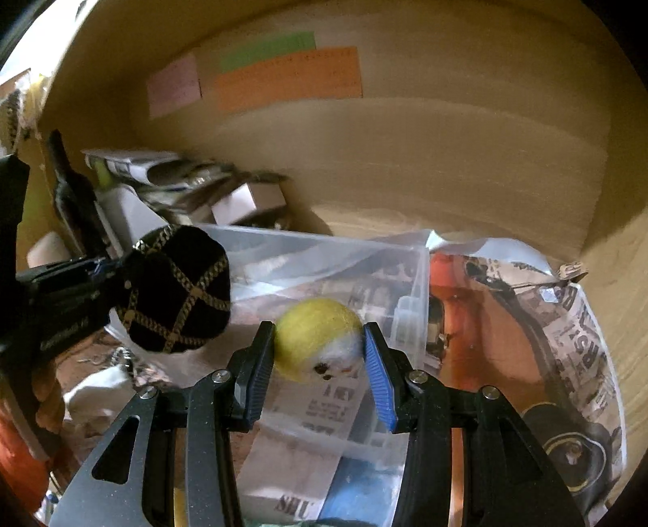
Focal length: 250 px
Prompt: To bring the wooden shelf alcove toward the yellow felt ball, should the gripper drag it rightward in the image?
Response: no

Prompt: In normalised coordinates running from -1 at the right edge to +1 at the left edge, is the wooden shelf alcove's horizontal coordinate positive or negative?
Response: negative

Prompt: If the image is covered over from the bottom upward, is the yellow felt ball hidden before the wooden shelf alcove?
Response: yes

